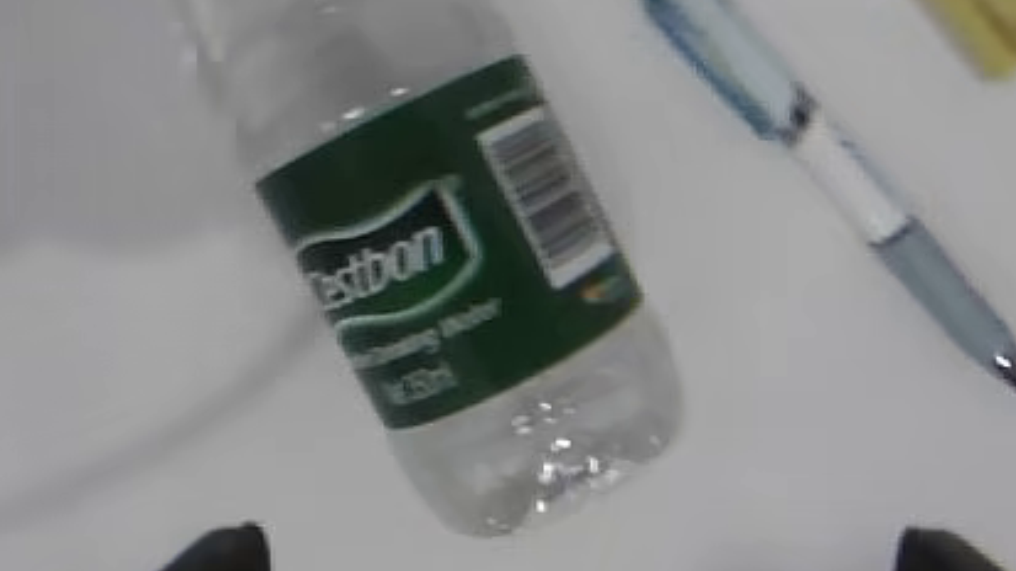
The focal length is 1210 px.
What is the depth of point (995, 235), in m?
0.291
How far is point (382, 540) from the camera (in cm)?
26.7
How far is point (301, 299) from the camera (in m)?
0.262
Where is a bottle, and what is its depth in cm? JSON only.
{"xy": [407, 153], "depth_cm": 21.1}
